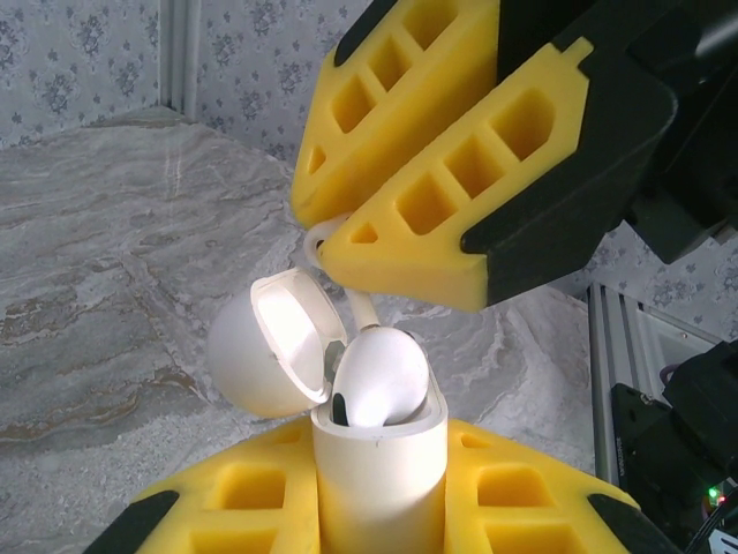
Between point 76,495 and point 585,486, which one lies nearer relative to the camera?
point 585,486

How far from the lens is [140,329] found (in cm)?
37.8

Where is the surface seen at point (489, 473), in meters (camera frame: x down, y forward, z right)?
(0.031, 0.070, 0.019)

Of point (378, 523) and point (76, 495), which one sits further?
point (76, 495)

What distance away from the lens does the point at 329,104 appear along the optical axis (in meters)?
0.100

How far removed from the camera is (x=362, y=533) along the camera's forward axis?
0.065 metres

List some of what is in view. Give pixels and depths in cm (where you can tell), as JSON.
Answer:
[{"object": "white rounded plastic charging case", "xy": [381, 479], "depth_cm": 6.3}, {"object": "lid", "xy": [283, 346]}]

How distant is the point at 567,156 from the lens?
0.066 meters

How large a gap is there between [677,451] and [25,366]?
502 mm

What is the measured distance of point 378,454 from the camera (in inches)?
2.42

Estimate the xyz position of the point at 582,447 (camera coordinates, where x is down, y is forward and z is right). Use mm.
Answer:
(160, 422, 203)

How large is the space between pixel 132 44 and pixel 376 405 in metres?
0.744

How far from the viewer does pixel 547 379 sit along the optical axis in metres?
0.480

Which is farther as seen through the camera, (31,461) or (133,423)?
(133,423)

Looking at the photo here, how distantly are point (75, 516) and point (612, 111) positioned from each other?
1.092ft

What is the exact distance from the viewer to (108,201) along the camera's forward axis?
1.613ft

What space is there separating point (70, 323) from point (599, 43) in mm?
409

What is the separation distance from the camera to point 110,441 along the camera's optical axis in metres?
0.302
